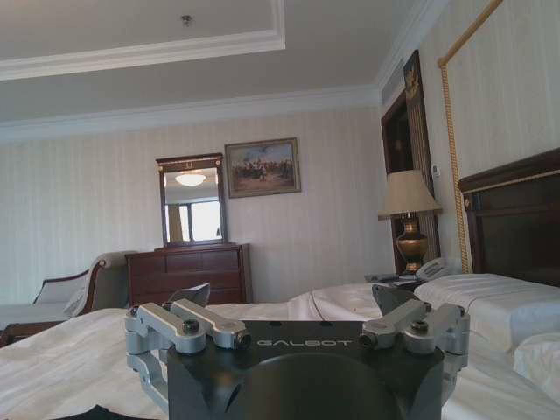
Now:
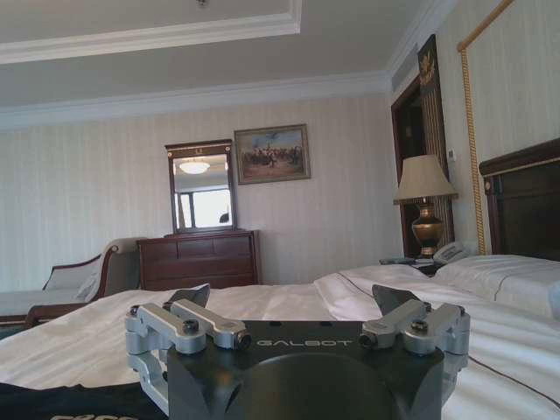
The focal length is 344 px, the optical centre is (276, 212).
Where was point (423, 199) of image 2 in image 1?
[407, 214]
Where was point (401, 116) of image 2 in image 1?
[390, 130]
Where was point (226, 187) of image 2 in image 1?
[216, 201]
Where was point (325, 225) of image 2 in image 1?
[315, 238]
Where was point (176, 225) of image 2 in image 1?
[166, 238]
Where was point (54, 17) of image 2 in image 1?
[42, 37]
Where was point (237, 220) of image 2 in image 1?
[227, 233]
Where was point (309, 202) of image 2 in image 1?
[299, 216]
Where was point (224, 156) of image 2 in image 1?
[214, 169]
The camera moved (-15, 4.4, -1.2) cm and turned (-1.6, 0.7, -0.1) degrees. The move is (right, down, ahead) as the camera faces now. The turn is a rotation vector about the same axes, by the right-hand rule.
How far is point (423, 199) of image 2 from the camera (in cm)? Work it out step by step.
Same point in image 1: (407, 214)
Lens distortion: small
With the camera's turn undone = (407, 214) rotated by (1.6, -0.7, 0.1) degrees = (402, 205)
Shift in x = 402 − 423 = -21 px
Pixels from centre = 402 − 276 = 126 px
Depth = (focal length × move right − pixels from centre × move ahead) ÷ shift = (344 × (-15) − 126 × (-1.2)) ÷ (-21) = (-5160 − (-151.2)) ÷ (-21) = -5008.8 ÷ (-21) = 238.5 cm
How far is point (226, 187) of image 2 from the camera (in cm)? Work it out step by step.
Same point in image 1: (216, 201)
Lens distortion: small
With the camera's turn undone = (216, 201) rotated by (1.6, -0.7, 0.1) degrees = (212, 191)
Shift in x = 212 − 226 = -14 px
Pixels from centre = 212 − 276 = -64 px
Depth = (focal length × move right − pixels from centre × move ahead) ÷ shift = (344 × (-15) − (-64) × (-1.2)) ÷ (-14) = (-5160 − 76.8) ÷ (-14) = -5236.8 ÷ (-14) = 374.1 cm
